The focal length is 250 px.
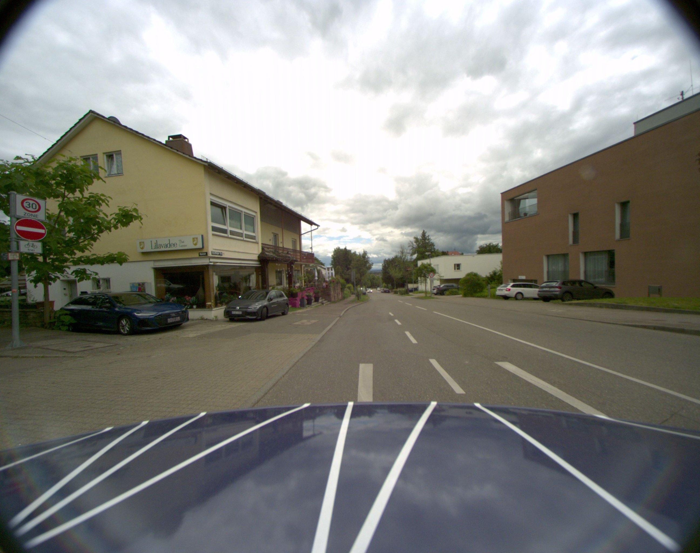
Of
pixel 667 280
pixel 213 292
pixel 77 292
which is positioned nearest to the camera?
pixel 213 292

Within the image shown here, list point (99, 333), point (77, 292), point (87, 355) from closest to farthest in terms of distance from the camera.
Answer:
point (87, 355) → point (99, 333) → point (77, 292)

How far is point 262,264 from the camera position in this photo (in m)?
15.4

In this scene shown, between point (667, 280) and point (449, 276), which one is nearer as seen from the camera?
point (667, 280)

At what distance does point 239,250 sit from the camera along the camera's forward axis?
13.5 m

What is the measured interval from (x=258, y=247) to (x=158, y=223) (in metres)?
5.04

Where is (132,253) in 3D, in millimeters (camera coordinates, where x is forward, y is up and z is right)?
(11866, 1247, -10581)

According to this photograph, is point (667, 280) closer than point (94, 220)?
No

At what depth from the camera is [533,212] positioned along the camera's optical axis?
78.8 ft

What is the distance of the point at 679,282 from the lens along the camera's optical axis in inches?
563

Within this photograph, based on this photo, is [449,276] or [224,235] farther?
[449,276]

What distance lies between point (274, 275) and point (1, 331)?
43.1 feet

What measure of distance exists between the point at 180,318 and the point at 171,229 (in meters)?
4.95

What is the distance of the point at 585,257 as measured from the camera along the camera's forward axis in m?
19.5

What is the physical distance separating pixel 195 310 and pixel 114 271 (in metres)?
4.76

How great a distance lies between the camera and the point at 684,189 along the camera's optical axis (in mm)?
13970

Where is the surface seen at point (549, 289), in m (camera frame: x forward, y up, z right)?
(16.15, -0.67, 13.00)

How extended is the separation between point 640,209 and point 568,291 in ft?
24.1

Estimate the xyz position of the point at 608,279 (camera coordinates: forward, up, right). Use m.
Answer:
(18.12, -0.02, 18.93)

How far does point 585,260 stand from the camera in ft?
64.0

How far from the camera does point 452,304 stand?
19.8 m

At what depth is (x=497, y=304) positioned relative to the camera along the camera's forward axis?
17.8 metres

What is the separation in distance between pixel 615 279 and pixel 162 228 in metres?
28.3
